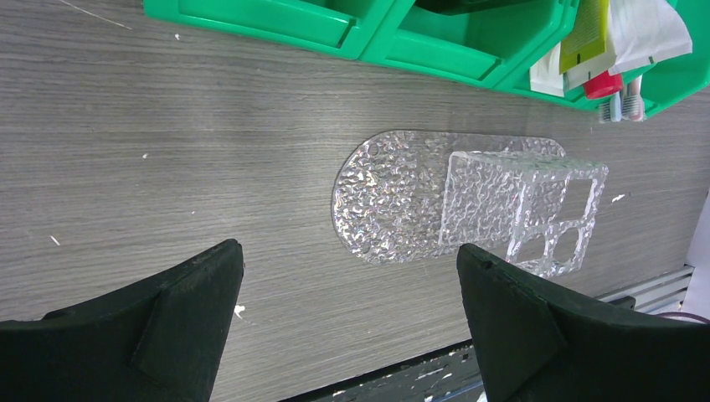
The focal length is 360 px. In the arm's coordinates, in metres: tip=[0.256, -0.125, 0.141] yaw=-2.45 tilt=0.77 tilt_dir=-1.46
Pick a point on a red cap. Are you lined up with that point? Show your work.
Red cap: pixel (604, 84)
Going straight down, the gripper lands at: (267, 189)
Gap right in the picture ≈ 0.262 m
Gap up in the picture ≈ 0.075 m
Picture right, in the arm's axes = (cos(yaw), sin(yaw)) = (cos(-2.45), sin(-2.45)) = (-0.770, -0.638)
Picture up, in the arm's axes = (-sin(yaw), cos(yaw)) = (0.638, -0.770)
Move = gap right · picture right + gap up · picture up = 0.262 · (-0.770, -0.638) + 0.075 · (0.638, -0.770) = (-0.154, -0.225) m
Goal = tip + move = (0.256, -0.125) + (-0.154, -0.225) = (0.102, -0.350) m
Distance to move = √((-0.154)² + (-0.225)²) = 0.273 m
Lined up (within 0.02 m)? 0.273 ≥ 0.02, so no
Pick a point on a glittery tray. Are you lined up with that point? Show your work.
Glittery tray: pixel (390, 182)
Going straight down, the gripper lands at: (267, 189)
Gap right in the picture ≈ 0.103 m
Gap up in the picture ≈ -0.005 m
Picture right, in the arm's axes = (cos(yaw), sin(yaw)) = (cos(-2.45), sin(-2.45)) = (-0.770, -0.638)
Picture up, in the arm's axes = (-sin(yaw), cos(yaw)) = (0.638, -0.770)
Move = gap right · picture right + gap up · picture up = 0.103 · (-0.770, -0.638) + (-0.005) · (0.638, -0.770) = (-0.082, -0.062) m
Goal = tip + move = (0.256, -0.125) + (-0.082, -0.062) = (0.174, -0.187) m
Distance to move = √((-0.082)² + (-0.062)²) = 0.103 m
Lined up (within 0.02 m)? 0.103 ≥ 0.02, so no
